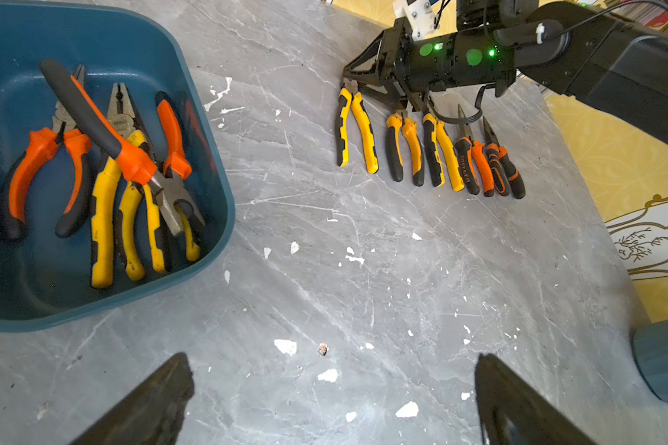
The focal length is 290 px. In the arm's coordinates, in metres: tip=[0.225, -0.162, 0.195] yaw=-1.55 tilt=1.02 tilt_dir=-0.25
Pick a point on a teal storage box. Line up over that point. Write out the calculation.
Teal storage box: pixel (45, 11)
Spot straight below the gripper: (241, 370)
Gap right in the image ≈ -0.203 m
Gap up in the image ≈ 0.246 m
Image right, in the arm's axes = (cos(yaw), sin(yaw)) = (cos(-1.55), sin(-1.55)) = (0.021, -1.000)
Image up, in the arm's axes = (-sin(yaw), cos(yaw)) = (1.000, 0.021)
Move = gap right · image right + gap up · image up = -0.203 · (0.021, -1.000) + 0.246 · (1.000, 0.021) = (0.242, 0.208) m
Target = tip + move = (0.225, -0.162) + (0.242, 0.208) = (0.467, 0.046) m
Length of the move = √(0.242² + 0.208²) = 0.319 m
Lined up before the move (within 0.02 m)? 0.319 ≥ 0.02, so no
